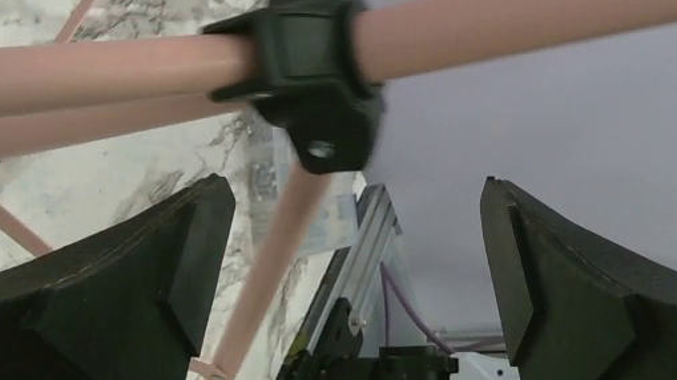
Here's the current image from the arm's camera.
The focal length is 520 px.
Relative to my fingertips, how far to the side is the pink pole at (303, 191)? Best guess: 1.7 cm to the left.
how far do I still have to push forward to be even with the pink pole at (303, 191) Around 0.9 cm forward.
